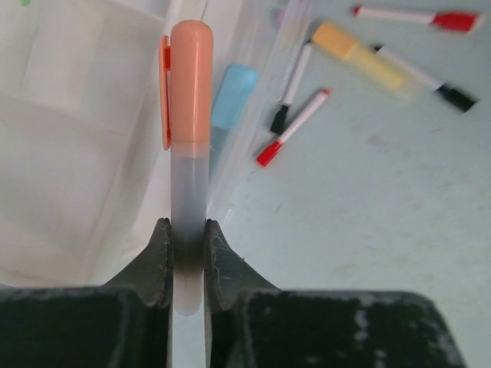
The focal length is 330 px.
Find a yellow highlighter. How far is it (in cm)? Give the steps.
Location: (339, 44)
Edge pixels: (317, 29), (413, 89)
Apparent size = sqrt((413 - 317)^2 + (89 - 29)^2) = 113 px
True size: about 11.4 cm
Depth = focal length * true size / apparent size = 330 * 11.4 / 113 = 33.3 cm
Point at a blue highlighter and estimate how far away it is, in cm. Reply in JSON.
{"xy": [235, 87], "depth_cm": 22.6}
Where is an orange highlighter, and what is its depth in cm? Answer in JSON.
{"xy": [186, 54], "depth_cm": 9.9}
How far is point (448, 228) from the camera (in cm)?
32.3
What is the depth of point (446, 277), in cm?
32.6
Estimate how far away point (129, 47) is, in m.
0.192
